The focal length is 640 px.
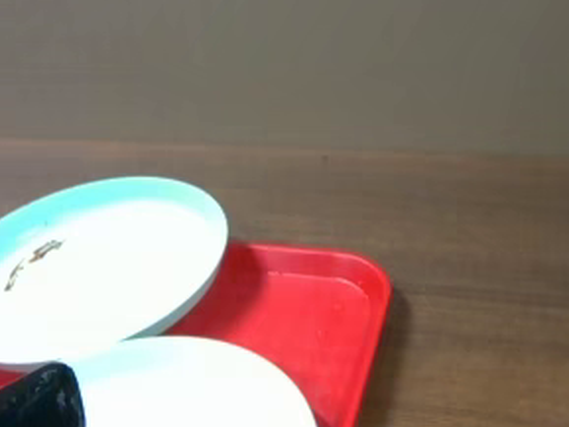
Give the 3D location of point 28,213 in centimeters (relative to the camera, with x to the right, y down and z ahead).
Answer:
(-18.4, -0.1, 50.4)

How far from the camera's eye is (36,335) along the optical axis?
419 millimetres

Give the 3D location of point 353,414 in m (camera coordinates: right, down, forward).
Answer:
(0.035, 0.099, 0.321)

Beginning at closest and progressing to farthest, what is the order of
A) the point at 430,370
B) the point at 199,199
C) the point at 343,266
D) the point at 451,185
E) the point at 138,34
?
the point at 430,370
the point at 343,266
the point at 199,199
the point at 451,185
the point at 138,34

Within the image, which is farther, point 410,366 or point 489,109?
point 489,109

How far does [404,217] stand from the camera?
20.09 inches

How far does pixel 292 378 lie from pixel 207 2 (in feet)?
1.274

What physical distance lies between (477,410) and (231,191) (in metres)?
0.318

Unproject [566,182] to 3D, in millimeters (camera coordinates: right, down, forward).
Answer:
(247, -27, 531)

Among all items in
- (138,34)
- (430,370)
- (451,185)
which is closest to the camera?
(430,370)

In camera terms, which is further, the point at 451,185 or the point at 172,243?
the point at 451,185

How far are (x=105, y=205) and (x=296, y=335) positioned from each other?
205 mm

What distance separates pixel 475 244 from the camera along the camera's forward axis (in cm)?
46.3

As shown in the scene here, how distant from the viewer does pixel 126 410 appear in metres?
0.355

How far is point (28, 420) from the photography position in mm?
90

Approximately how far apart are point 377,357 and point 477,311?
74mm

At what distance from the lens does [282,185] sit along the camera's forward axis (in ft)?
1.906

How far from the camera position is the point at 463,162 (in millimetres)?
588

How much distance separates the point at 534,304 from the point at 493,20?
0.269 m

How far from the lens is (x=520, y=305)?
39.5 cm

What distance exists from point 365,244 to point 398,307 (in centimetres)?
8.2

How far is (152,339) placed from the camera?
37.0cm

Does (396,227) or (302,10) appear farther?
(302,10)
